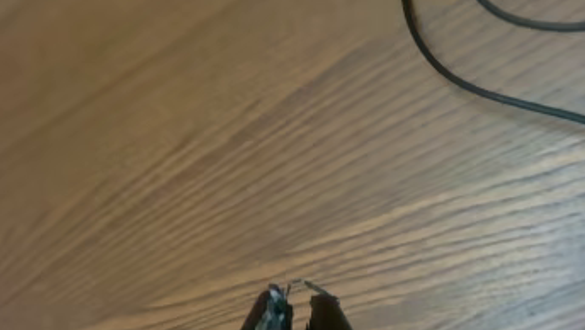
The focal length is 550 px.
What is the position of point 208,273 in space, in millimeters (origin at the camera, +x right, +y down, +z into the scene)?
(-63, 81, 427)

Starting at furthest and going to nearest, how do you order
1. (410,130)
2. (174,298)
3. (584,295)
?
(174,298), (410,130), (584,295)

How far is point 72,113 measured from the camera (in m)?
0.54

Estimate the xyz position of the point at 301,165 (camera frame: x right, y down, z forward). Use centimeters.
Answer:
(0.7, 0.0, 40.2)

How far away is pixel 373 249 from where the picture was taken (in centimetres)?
36.3

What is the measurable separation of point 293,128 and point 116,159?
18.4 cm

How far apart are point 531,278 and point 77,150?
1.347ft

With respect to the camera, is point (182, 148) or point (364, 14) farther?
point (182, 148)

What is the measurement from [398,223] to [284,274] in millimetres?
90

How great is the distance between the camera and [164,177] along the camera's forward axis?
46.6 centimetres

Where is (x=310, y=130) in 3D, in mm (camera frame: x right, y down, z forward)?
(13, -26, 402)

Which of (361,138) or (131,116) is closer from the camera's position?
(361,138)

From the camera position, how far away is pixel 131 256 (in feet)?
1.54

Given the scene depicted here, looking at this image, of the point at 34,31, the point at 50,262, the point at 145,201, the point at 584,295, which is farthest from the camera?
the point at 34,31

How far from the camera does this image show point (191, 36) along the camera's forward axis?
1.577 feet

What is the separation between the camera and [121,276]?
0.47 meters

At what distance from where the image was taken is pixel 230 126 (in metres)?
0.44

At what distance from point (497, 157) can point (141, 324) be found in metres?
0.30

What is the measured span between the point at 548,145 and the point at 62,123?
443mm

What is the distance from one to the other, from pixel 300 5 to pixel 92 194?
0.25 metres

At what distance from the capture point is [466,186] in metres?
0.34

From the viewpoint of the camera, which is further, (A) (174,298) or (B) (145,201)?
(B) (145,201)

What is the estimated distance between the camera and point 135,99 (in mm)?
502
